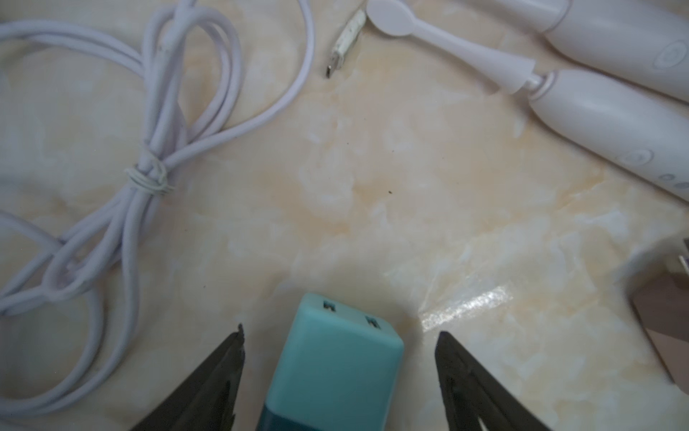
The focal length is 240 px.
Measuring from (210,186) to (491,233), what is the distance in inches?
5.00

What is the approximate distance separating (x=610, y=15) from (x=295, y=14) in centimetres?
13.5

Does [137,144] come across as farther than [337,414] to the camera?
Yes

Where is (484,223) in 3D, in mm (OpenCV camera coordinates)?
(65, 6, 110)

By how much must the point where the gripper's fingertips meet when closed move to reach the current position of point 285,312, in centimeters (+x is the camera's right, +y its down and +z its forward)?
(-2.4, -0.9, 0.9)

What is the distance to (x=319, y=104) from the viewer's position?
0.360 ft

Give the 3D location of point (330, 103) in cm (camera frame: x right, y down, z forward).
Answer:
(-0.5, -4.5, 11.0)

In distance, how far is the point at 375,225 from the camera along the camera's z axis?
10.8 centimetres

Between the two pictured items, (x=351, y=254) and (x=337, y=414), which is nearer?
(x=337, y=414)

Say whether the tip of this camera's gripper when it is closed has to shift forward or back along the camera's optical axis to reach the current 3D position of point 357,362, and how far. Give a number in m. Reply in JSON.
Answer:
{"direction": "back", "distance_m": 0.018}

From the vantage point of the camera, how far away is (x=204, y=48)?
0.357 feet

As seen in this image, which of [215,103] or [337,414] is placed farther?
[215,103]

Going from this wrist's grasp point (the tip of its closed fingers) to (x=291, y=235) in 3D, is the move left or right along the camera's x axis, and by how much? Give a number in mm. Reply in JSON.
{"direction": "left", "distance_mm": 22}

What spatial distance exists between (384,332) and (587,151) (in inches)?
4.92

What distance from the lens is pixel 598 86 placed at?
98 mm

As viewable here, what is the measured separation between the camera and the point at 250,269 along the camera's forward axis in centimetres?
10.5

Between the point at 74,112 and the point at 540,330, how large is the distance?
22.4cm

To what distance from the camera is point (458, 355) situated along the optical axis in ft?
0.267

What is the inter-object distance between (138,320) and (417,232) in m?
0.124

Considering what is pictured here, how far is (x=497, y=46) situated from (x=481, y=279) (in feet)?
0.341

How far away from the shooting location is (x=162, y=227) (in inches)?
4.08

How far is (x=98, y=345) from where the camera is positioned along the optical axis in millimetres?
99

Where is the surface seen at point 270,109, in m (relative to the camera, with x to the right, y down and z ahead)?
(-0.031, -0.041, 0.106)

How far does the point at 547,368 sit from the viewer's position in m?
0.108

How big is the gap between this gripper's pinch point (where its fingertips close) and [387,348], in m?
0.024
